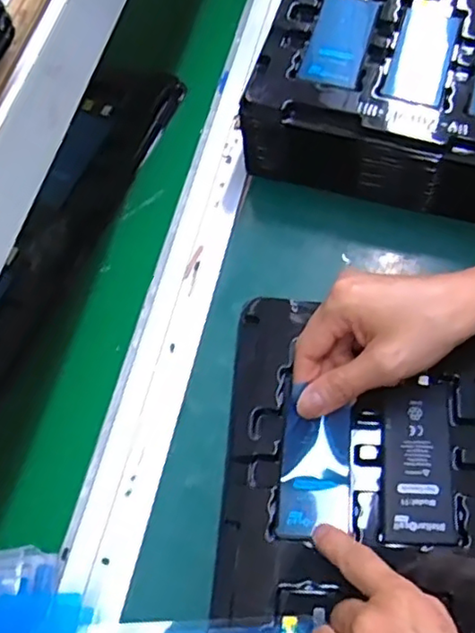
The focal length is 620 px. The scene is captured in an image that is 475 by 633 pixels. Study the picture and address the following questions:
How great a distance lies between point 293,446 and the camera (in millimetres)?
384

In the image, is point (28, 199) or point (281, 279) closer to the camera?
point (28, 199)

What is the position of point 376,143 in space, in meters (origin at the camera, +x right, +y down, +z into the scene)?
(0.096, -0.119, 0.419)

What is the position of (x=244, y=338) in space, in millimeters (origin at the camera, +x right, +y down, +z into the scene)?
(6, 15, 419)

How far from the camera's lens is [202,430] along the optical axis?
1.375ft

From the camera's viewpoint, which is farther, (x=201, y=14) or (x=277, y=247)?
(x=201, y=14)

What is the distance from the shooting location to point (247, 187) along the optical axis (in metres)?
0.498

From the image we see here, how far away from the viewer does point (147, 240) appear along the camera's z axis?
492mm

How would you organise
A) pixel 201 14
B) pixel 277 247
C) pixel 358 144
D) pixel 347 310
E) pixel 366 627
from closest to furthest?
pixel 366 627
pixel 347 310
pixel 358 144
pixel 277 247
pixel 201 14

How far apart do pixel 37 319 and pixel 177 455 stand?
5.42 inches

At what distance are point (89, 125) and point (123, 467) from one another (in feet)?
0.905

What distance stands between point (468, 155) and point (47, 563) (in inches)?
14.10

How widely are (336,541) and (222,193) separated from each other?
0.282 meters

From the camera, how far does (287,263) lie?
465 millimetres

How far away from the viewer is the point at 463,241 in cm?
45.7

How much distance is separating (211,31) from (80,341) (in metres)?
0.327

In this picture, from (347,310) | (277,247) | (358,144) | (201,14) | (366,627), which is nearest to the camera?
(366,627)

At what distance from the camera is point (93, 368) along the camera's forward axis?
1.517ft

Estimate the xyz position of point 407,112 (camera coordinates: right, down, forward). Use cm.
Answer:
(11.6, -13.8, 41.2)

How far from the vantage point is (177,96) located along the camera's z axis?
20.86 inches

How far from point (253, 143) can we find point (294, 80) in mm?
54

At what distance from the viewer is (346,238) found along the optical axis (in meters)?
0.470

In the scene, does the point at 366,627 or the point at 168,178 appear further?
the point at 168,178
